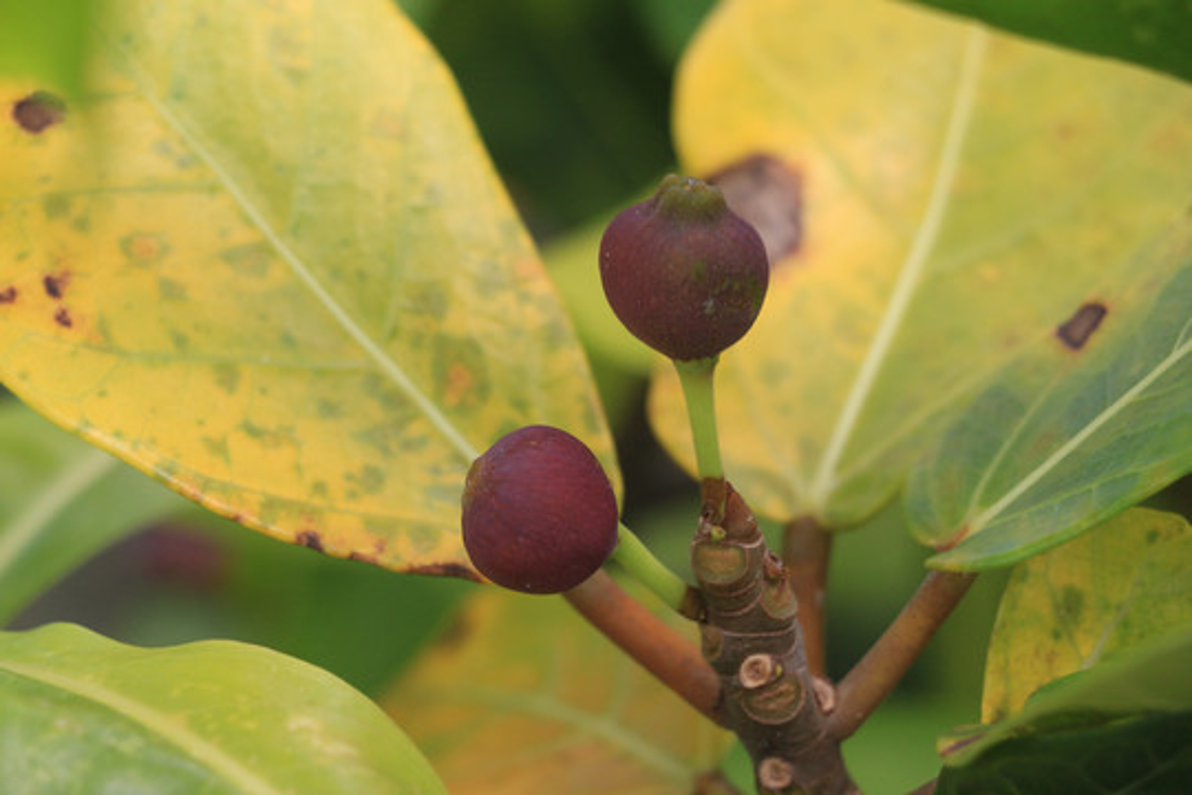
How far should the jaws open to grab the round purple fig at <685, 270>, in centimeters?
It's about 2cm across.

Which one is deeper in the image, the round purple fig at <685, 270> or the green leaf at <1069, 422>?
Looks like the green leaf.

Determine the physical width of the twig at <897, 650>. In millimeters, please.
Somewhere near 5mm.

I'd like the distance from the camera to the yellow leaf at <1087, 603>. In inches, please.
That's 11in.

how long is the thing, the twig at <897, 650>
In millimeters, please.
Roughly 25mm at its longest.

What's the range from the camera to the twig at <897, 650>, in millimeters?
It's 265mm away.

